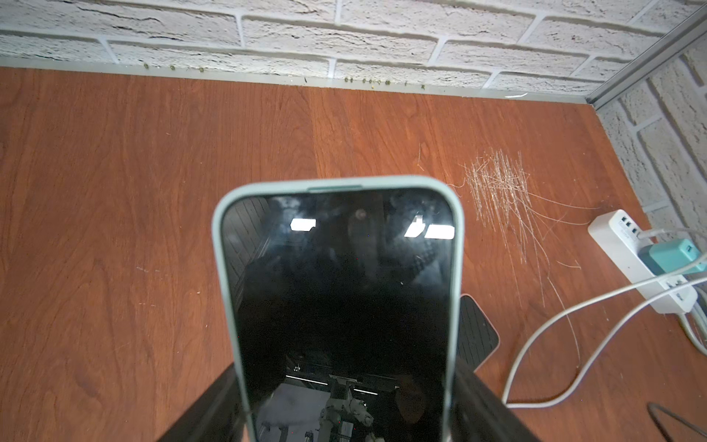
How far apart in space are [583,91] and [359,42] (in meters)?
0.515

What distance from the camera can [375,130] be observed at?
39.3cm

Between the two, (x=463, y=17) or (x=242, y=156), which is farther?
(x=463, y=17)

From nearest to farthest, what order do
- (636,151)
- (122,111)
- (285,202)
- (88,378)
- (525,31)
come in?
(285,202)
(88,378)
(122,111)
(525,31)
(636,151)

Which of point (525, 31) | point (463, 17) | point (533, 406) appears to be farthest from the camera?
point (525, 31)

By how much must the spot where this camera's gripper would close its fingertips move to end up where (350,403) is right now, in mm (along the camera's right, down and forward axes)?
(0, 8, -8)

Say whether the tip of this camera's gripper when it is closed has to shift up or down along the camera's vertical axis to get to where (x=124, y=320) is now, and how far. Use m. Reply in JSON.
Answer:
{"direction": "down", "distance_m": 0.042}

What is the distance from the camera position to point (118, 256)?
0.903 ft

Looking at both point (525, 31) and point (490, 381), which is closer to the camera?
point (490, 381)

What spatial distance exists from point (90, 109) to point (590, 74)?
2.796 feet

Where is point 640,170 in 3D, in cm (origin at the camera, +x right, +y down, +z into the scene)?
(59.0, -10.5, 49.9)

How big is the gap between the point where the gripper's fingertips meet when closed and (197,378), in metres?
0.242

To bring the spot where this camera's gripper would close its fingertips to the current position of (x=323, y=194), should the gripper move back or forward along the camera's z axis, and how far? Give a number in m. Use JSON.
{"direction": "back", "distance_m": 0.023}

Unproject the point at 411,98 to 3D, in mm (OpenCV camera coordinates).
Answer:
(108, -207, 428)

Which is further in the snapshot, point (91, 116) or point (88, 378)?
point (91, 116)

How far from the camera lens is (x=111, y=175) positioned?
0.984 feet

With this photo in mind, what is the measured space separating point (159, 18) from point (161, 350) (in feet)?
1.263

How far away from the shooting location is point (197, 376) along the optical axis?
255 mm

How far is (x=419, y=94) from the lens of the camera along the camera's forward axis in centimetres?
43.6

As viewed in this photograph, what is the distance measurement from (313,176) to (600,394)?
473 mm

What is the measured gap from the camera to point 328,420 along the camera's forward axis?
0.089 meters

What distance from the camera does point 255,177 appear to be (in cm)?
33.2

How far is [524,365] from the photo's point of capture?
1.054 ft

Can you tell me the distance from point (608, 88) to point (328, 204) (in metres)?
0.760

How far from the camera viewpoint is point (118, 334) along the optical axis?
25.3cm

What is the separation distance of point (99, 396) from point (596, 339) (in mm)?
604

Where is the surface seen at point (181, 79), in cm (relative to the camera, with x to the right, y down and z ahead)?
(-24.2, -19.9, 35.8)
